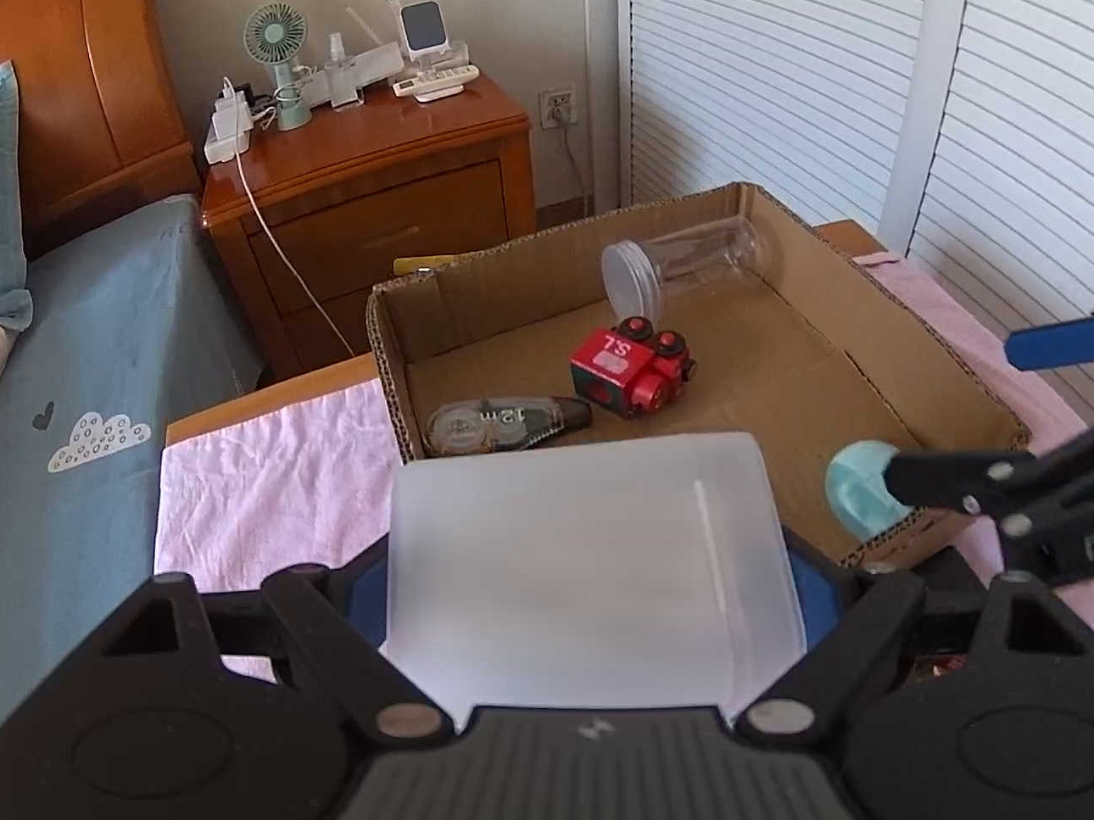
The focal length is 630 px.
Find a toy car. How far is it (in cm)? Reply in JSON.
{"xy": [633, 367], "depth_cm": 32.1}
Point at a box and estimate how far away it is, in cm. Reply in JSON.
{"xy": [812, 359], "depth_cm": 35.9}
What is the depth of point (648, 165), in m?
1.283
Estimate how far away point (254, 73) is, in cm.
90.0
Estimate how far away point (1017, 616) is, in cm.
7.7
